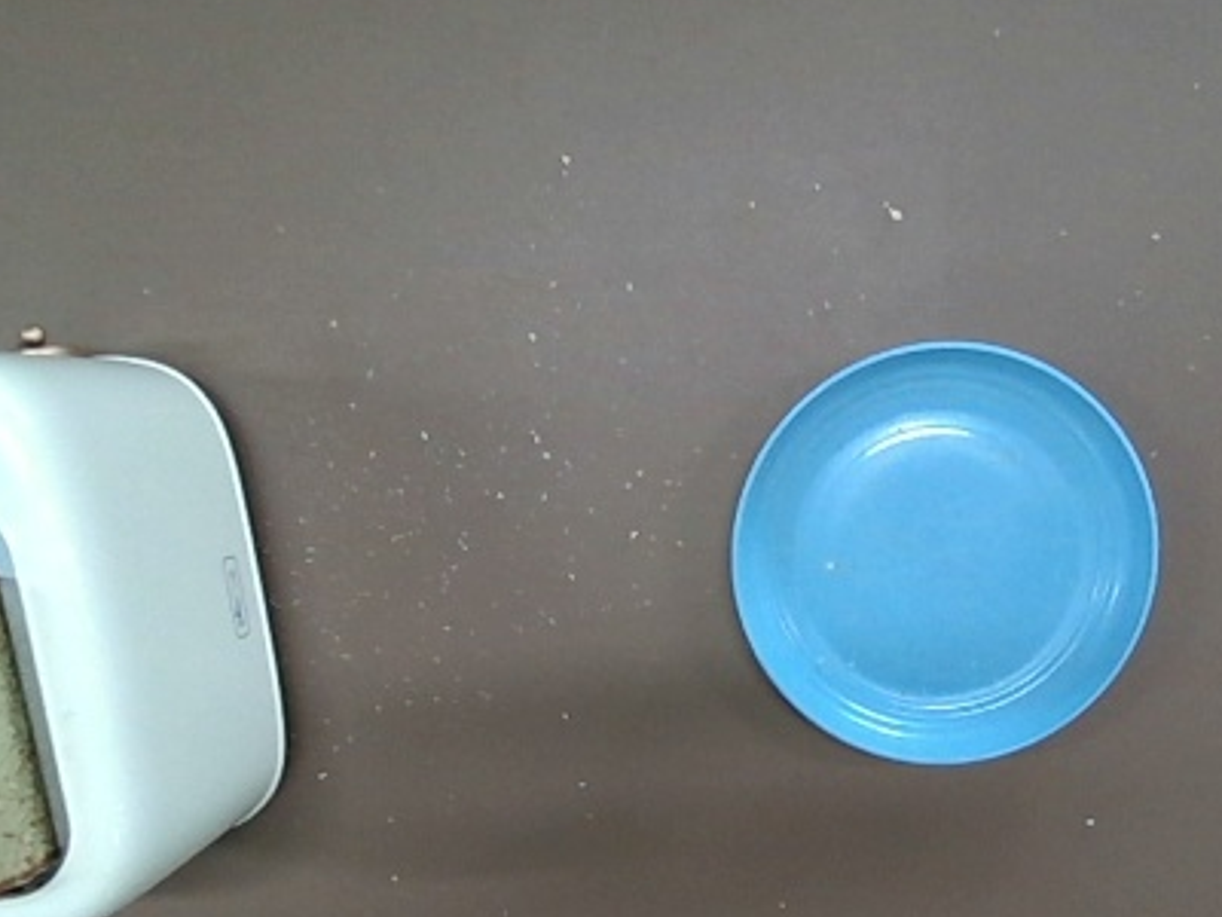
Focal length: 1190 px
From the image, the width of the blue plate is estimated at 19.6 centimeters.
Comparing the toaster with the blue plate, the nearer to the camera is the toaster.
